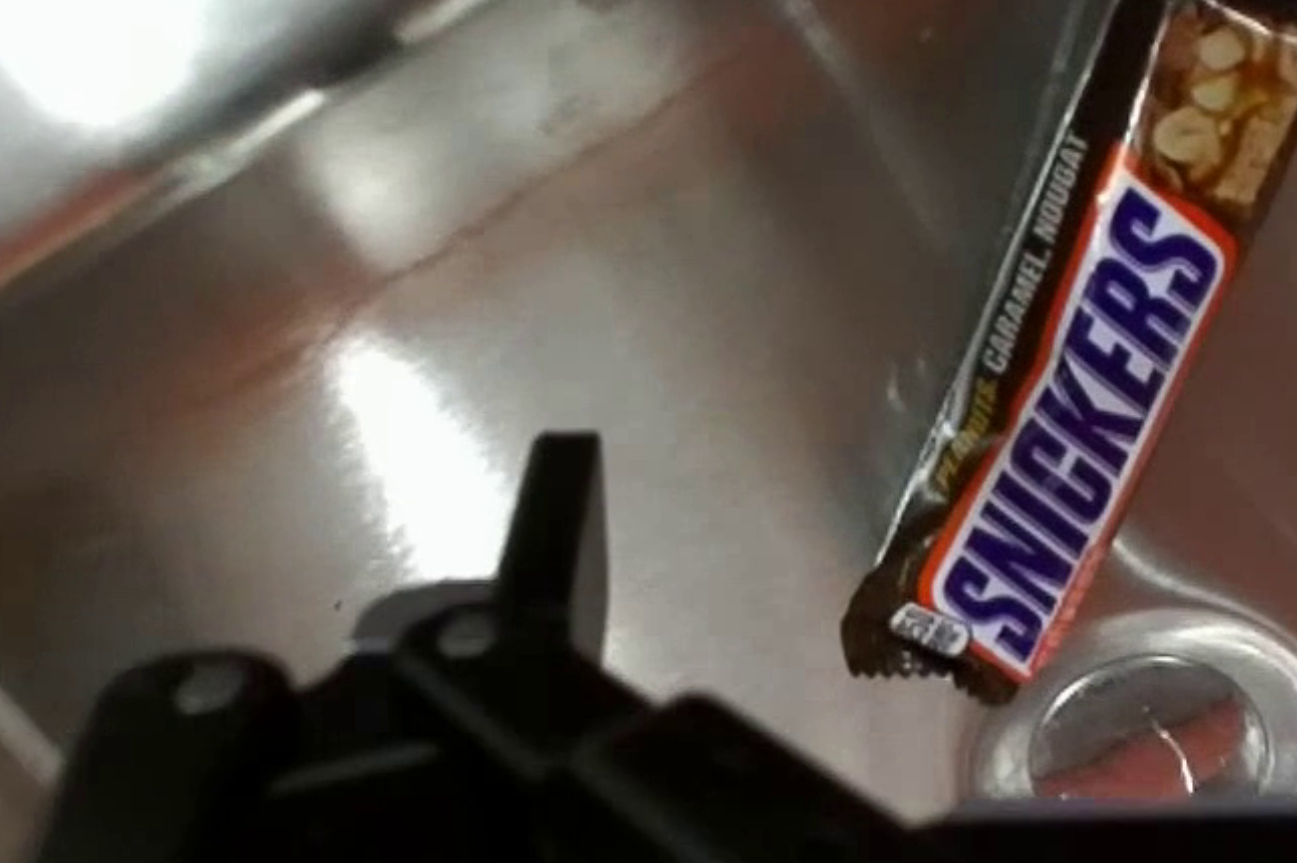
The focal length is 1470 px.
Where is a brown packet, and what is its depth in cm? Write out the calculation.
Position in the image: (1203, 73)
Edges: (1002, 272), (1191, 356)
Size in the image = sqrt((1191 - 1002)^2 + (356 - 272)^2) = 207 px
Physical size: about 3.0 cm
Distance = focal length * physical size / size in the image = 1470 * 3.0 / 207 = 21.3 cm
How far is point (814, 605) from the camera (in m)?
0.26
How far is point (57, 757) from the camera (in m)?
0.25
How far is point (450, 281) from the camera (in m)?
0.24
